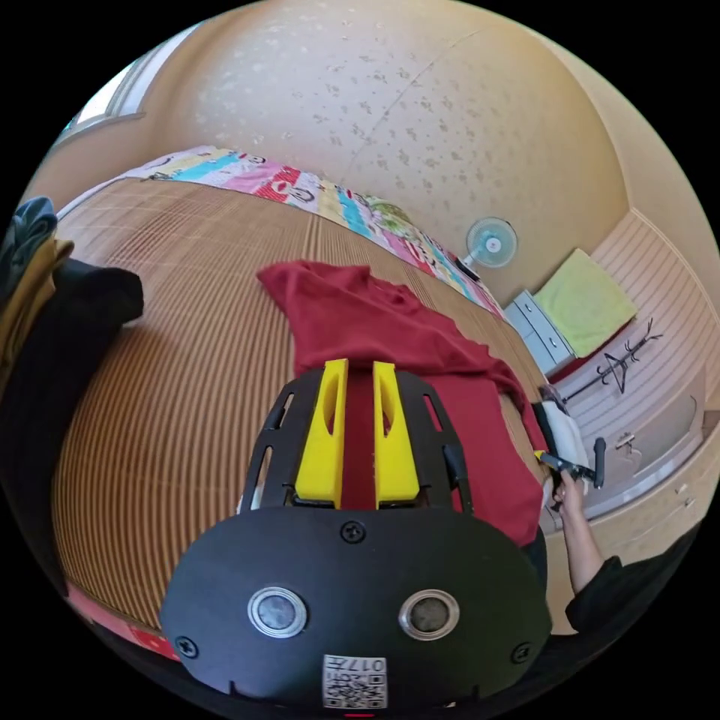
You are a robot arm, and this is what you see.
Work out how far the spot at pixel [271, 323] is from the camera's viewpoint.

I'd estimate 10.3 inches.

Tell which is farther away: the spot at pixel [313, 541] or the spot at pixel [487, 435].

The spot at pixel [487, 435], by depth.

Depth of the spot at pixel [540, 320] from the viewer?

Roughly 70.3 inches.

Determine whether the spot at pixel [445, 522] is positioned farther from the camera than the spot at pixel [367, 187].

no

